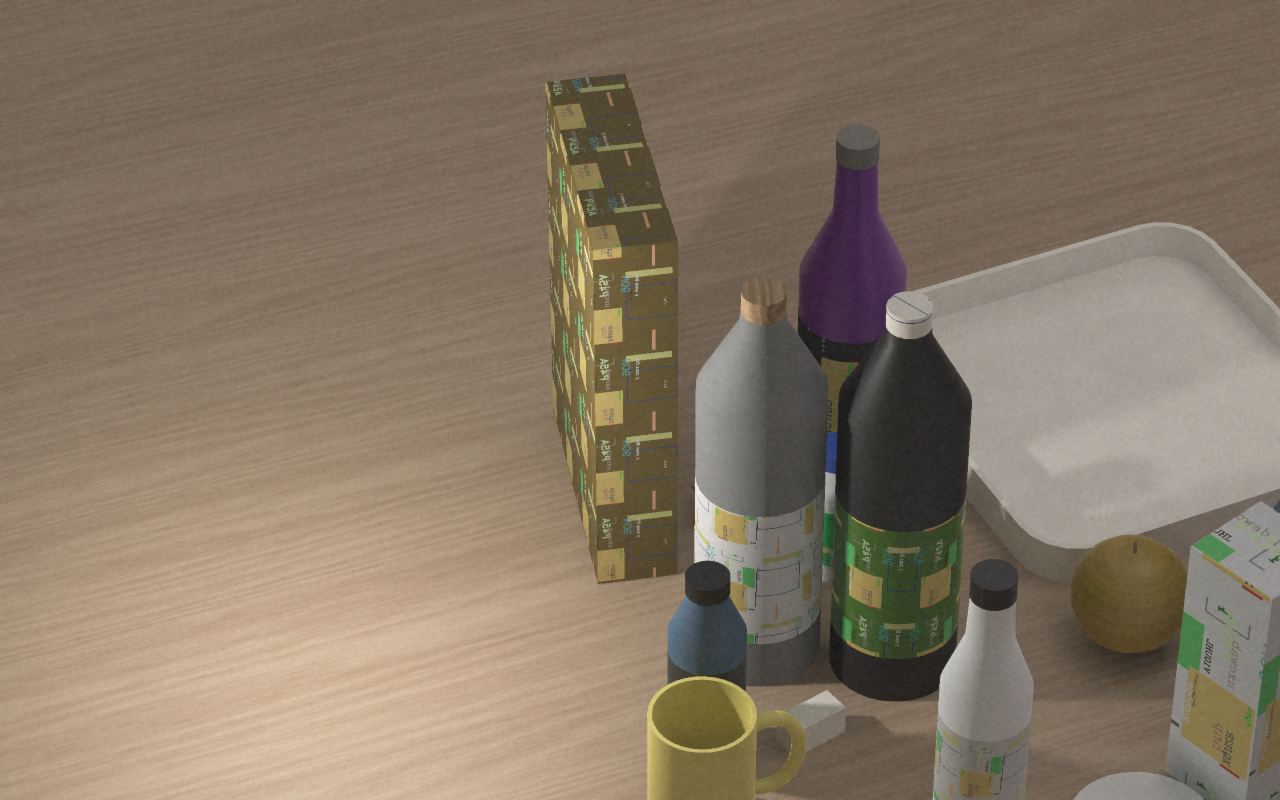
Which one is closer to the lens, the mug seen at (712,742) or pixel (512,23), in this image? mug seen at (712,742)
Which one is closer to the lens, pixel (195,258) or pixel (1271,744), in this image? pixel (1271,744)
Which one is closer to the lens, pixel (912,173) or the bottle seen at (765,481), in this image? bottle seen at (765,481)
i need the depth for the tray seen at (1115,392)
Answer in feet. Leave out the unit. 9.7
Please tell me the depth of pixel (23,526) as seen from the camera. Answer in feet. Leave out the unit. 9.3
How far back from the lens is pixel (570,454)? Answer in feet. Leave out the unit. 9.4
